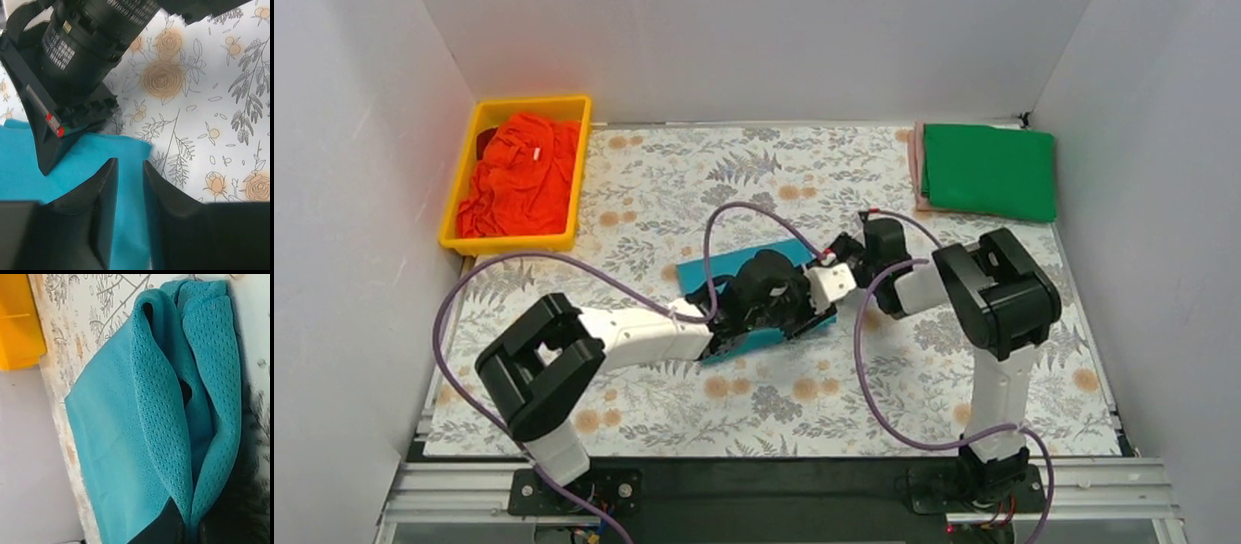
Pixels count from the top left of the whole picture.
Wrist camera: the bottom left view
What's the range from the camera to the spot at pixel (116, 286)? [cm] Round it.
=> 19 centimetres
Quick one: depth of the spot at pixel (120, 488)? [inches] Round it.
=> 9 inches
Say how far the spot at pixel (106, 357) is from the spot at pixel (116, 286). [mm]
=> 35 millimetres
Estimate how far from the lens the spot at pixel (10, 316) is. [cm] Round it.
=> 50 centimetres
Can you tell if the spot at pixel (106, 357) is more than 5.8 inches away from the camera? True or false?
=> true
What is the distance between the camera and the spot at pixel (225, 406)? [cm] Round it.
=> 10 centimetres
